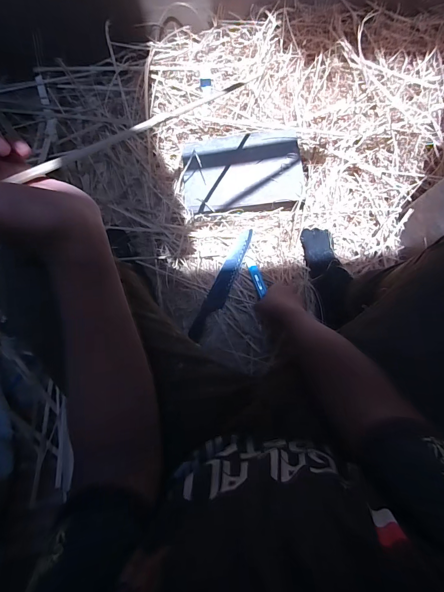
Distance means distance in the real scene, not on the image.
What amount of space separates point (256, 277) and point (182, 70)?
0.581 m

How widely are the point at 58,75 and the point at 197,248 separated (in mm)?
635

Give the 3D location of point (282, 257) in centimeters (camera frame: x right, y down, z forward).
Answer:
(14.7, -9.6, 79.0)

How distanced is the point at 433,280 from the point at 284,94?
599mm

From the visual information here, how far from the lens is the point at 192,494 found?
0.315 meters

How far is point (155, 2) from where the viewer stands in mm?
764

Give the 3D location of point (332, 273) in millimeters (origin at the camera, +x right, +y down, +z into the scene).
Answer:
(255, -56, 757)

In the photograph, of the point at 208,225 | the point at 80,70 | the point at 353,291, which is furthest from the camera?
the point at 80,70

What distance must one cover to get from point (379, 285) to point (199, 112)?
0.606 meters

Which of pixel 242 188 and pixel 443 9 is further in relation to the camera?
pixel 443 9

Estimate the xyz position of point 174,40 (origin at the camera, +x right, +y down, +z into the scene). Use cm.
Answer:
(-13.1, -70.5, 84.8)

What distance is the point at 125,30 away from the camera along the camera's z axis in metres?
0.817

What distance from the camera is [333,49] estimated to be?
769 millimetres

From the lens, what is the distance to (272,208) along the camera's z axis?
74.6cm

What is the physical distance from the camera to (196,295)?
0.764 metres

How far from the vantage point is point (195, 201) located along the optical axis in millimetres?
756

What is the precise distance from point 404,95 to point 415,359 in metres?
0.652

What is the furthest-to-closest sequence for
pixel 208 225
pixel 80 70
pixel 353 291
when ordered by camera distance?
pixel 80 70, pixel 208 225, pixel 353 291

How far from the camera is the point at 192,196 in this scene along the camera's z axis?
75.6 cm

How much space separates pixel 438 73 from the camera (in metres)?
0.810

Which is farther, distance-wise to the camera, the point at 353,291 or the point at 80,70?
the point at 80,70

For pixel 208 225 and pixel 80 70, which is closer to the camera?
pixel 208 225

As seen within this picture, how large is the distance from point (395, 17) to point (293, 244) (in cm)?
68.2
